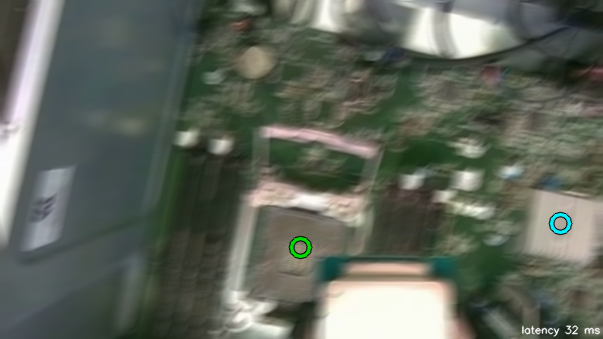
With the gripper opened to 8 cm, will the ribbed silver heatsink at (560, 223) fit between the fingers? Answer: Yes
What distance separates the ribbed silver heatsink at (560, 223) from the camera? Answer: It's 28.4 cm away.
